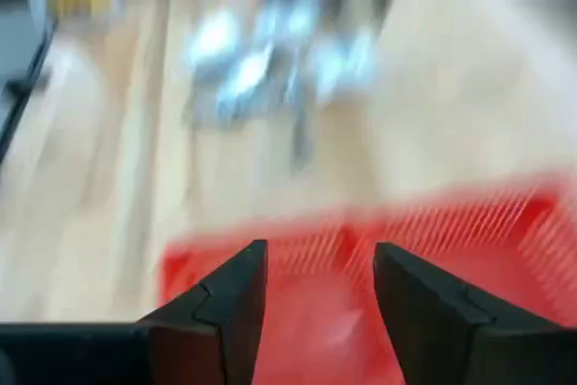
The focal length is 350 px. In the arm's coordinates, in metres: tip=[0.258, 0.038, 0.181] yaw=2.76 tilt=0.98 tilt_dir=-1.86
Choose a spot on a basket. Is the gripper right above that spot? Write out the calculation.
Basket: at (516, 236)
Spot straight below the gripper: (331, 358)
Error right in the picture ~ 0.161 m
Error up in the picture ~ 0.089 m
Picture right, in the arm's axes = (cos(yaw), sin(yaw)) = (cos(2.76), sin(2.76)) = (-0.928, 0.372)
Picture up, in the arm's axes = (-sin(yaw), cos(yaw)) = (-0.372, -0.928)
Move = error right * picture right + error up * picture up = 0.161 * (-0.928, 0.372) + 0.089 * (-0.372, -0.928) = (-0.183, -0.023) m
Target = tip + move = (0.258, 0.038) + (-0.183, -0.023) = (0.075, 0.015) m
Length of the move = sqrt((-0.183)**2 + (-0.023)**2) = 0.184 m
Lined up (within 0.02 m)? 0.184 >= 0.02, so no
